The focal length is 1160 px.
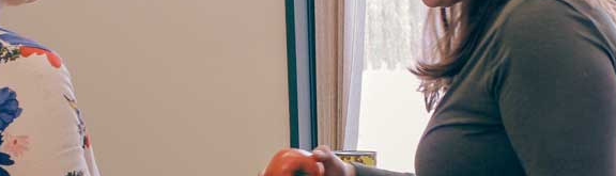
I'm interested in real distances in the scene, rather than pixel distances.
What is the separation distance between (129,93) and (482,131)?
1.63m

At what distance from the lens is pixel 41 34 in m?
2.74

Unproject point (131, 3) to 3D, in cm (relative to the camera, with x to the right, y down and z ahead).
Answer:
(-42, -20, 273)

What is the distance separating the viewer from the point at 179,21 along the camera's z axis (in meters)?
2.73

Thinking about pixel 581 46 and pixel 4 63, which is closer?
pixel 4 63

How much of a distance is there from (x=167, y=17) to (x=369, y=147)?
60 centimetres

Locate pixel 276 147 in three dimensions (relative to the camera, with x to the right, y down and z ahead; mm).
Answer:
(-75, 141, 2757)

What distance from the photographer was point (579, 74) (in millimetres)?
1140

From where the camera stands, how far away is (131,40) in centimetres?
274

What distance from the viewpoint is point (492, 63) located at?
1.22 meters

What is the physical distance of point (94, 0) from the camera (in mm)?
2729

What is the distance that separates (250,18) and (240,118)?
0.24 m

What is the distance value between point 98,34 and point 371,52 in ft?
2.16

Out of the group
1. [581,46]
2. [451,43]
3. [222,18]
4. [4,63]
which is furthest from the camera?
[222,18]

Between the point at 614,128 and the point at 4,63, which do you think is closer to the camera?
the point at 4,63

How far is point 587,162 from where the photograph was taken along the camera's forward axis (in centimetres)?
115

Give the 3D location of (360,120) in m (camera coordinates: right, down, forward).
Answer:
(0.13, 0.08, 2.86)

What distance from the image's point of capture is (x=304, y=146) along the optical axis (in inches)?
110

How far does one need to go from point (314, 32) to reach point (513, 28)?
5.32 ft

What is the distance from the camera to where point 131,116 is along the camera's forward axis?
2.76 m

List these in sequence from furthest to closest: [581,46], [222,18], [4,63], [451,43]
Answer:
[222,18] > [451,43] > [581,46] > [4,63]

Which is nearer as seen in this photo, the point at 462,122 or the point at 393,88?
the point at 462,122

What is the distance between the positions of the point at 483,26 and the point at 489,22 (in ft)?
0.04
